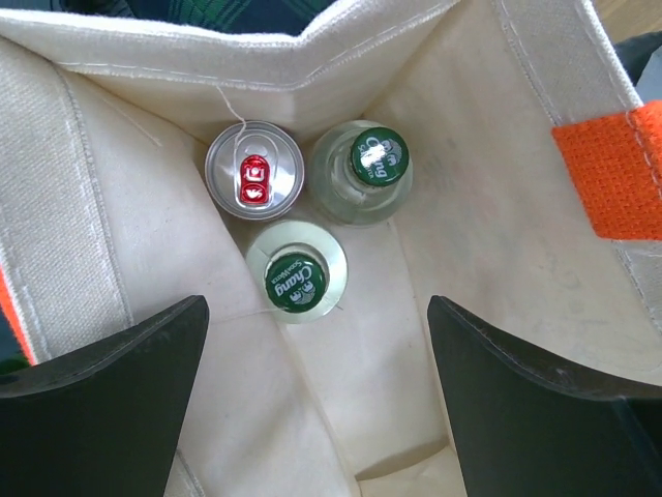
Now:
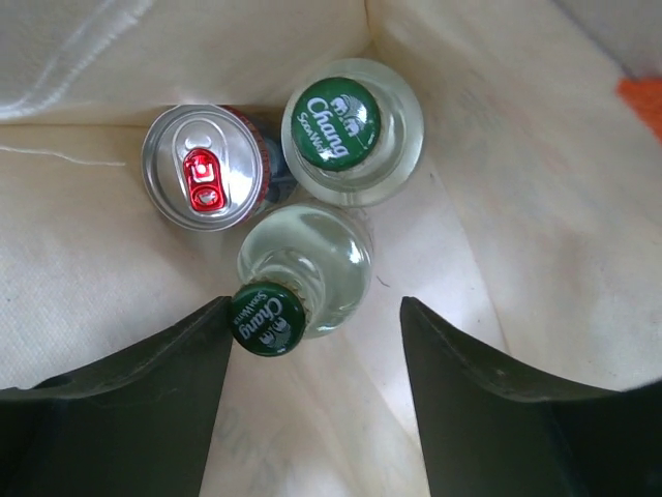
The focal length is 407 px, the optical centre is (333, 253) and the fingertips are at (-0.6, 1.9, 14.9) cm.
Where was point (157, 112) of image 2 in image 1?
[233, 123]
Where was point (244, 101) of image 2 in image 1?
[295, 129]
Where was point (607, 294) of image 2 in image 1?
[510, 315]
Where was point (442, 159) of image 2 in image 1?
[400, 212]
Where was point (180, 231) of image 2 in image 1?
[225, 214]
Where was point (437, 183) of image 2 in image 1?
[392, 230]
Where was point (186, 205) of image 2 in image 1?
[234, 196]
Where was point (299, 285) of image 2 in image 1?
[324, 265]
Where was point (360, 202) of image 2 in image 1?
[355, 221]
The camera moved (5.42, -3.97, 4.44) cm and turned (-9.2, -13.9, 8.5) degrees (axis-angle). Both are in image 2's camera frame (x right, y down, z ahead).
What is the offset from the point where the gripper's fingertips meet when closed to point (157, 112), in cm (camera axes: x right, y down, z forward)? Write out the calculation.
Match in image 1: (233, 123)
Lens distortion: small
Without the rotation = (233, 123) rotated by (9.2, 13.9, -8.5) degrees = (307, 62)
Parallax in x = 307 - 157 = 150 px
Pixels from centre = 307 - 333 = -26 px
Depth = (focal length × move right - pixels from centre × move ahead) / parallax = (407 × 5.42 - (-26) × 4.44) / 150 = (2205.94 - (-115.44)) / 150 = 2321.38 / 150 = 15.5 cm
Right of the camera = (x - centre x) × depth / focal length = (157 - 333) × 15.5 / 407 = -6.7 cm
Down from the camera = (y - centre y) × depth / focal length = (112 - 253) × 15.5 / 407 = -5.4 cm
Offset = (right, down, depth) - fingertips = (-6.7, -5.4, 15.5) - (-0.6, 1.9, 14.9) = (-6.1, -7.3, 0.6) cm
Is that point where the fingertips would close? no
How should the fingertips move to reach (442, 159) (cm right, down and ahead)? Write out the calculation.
Match in image 1: (400, 212)
Lens distortion: small
Without the rotation = (400, 212) rotated by (9.2, 13.9, -8.5) degrees = (499, 120)
Parallax in x = 499 - 442 = 57 px
Pixels from centre = 499 - 333 = 166 px
Depth = (focal length × move right - pixels from centre × move ahead) / parallax = (407 × 5.42 - 166 × 4.44) / 57 = (2205.94 - 737.04) / 57 = 1468.9 / 57 = 25.8 cm
Right of the camera = (x - centre x) × depth / focal length = (442 - 333) × 25.8 / 407 = 6.9 cm
Down from the camera = (y - centre y) × depth / focal length = (159 - 253) × 25.8 / 407 = -6.0 cm
Offset = (right, down, depth) - fingertips = (6.9, -6.0, 25.8) - (-0.6, 1.9, 14.9) = (7.5, -7.9, 10.9) cm
Is that point where the fingertips would close? no
